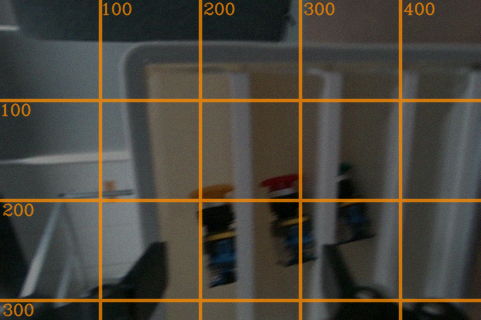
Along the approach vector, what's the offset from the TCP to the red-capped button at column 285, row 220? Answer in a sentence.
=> I'd say 12.4 centimetres.
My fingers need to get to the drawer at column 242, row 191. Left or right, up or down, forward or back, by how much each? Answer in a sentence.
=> The move is 0.5 centimetres to the left, 2.2 centimetres up and 7.1 centimetres forward.
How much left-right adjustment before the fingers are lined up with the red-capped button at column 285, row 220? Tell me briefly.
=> Around 2.8 centimetres to the right.
